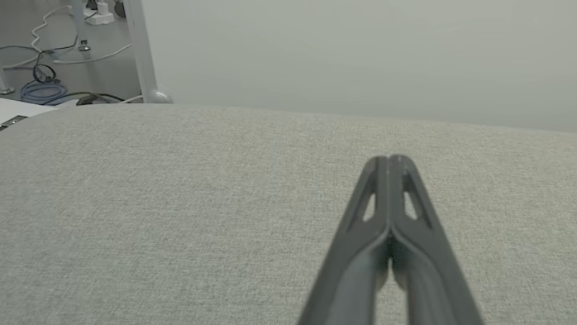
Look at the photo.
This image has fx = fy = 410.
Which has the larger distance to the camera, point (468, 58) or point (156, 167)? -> Probably point (468, 58).
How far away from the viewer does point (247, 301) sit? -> 25.5 cm, roughly.
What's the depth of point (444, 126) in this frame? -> 43.3 cm or so.
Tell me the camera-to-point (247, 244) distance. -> Looks like 29.0 cm.
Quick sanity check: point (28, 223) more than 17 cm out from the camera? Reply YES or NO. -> YES
